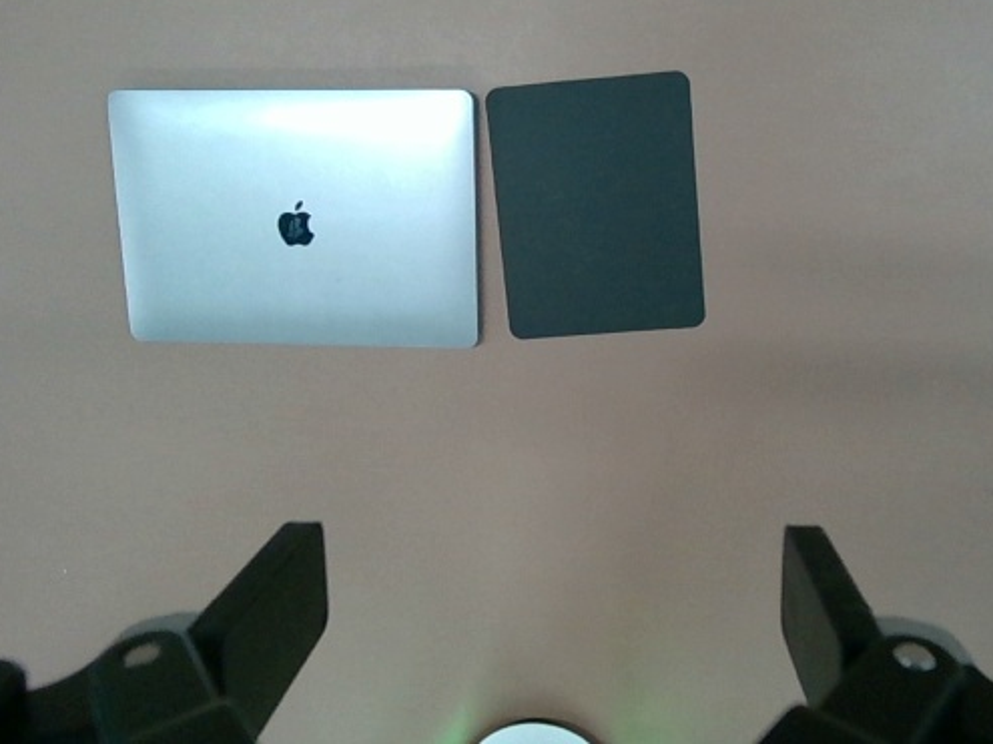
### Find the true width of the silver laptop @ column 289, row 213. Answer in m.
Best guess: 0.211 m.

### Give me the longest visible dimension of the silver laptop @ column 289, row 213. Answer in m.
around 0.304 m

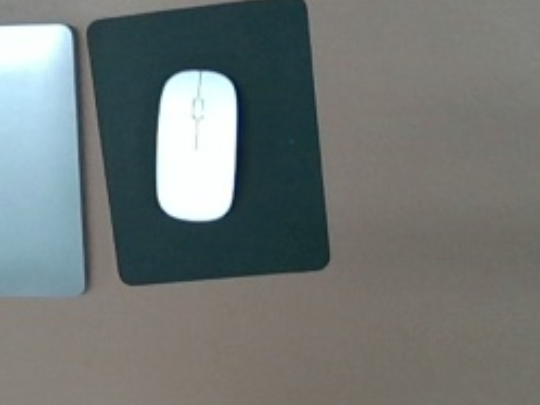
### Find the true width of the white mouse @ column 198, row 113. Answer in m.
Best guess: 0.058 m.

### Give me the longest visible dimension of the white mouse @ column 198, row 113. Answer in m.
around 0.113 m

